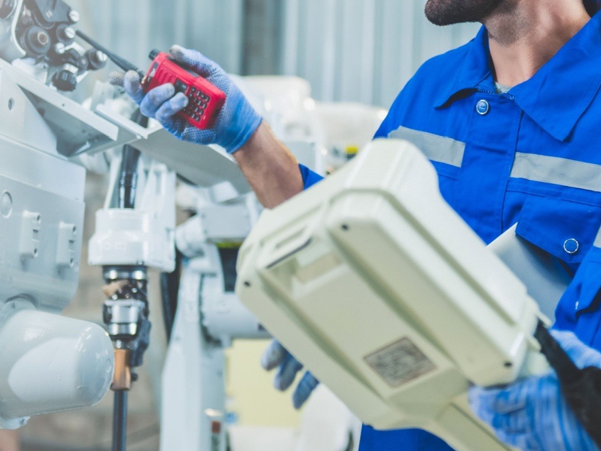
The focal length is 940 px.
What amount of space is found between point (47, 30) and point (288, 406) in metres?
3.03

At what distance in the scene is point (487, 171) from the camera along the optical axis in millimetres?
1573

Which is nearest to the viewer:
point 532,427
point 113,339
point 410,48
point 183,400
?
point 532,427

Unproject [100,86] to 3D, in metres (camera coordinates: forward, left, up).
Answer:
(1.87, 0.39, 0.27)

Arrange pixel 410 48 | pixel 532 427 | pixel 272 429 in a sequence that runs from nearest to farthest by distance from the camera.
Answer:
pixel 532 427 → pixel 272 429 → pixel 410 48

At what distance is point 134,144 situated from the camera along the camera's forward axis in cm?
195

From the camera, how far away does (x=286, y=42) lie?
687 centimetres

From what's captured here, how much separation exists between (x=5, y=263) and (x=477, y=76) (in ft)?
2.82

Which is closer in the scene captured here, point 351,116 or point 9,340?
point 9,340

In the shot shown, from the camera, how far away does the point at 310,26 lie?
6.81 m

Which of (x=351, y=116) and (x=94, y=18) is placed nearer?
(x=351, y=116)

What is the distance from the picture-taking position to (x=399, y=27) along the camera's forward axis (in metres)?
6.60

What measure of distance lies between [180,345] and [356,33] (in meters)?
4.35

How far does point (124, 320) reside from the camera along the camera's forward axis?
2165mm

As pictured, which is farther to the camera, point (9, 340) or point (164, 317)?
point (164, 317)

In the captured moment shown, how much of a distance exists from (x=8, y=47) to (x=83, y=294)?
405 centimetres

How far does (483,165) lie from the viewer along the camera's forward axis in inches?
62.2

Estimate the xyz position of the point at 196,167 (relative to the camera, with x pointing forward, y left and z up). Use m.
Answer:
(2.10, 0.23, 0.13)

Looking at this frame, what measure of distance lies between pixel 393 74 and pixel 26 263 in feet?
17.3

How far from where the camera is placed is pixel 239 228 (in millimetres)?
2596

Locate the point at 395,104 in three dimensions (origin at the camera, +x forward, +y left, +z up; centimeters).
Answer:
(180, -18, 23)

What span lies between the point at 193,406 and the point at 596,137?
63.0 inches

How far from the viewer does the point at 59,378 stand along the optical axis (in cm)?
154
